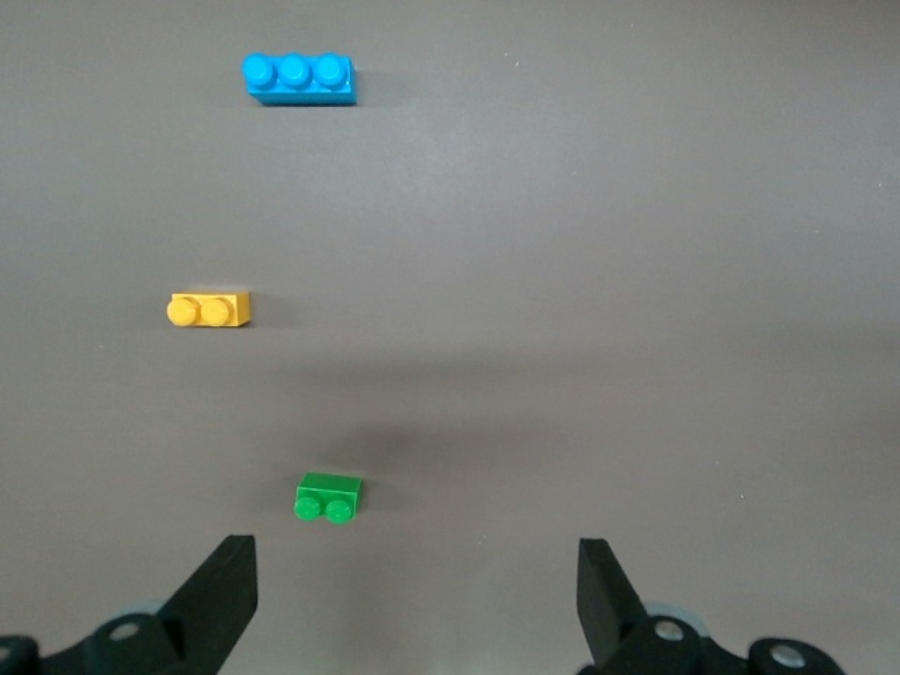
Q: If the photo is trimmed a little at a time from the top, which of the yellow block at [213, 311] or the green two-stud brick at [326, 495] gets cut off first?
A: the yellow block
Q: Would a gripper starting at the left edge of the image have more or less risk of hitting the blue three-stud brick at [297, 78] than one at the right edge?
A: more
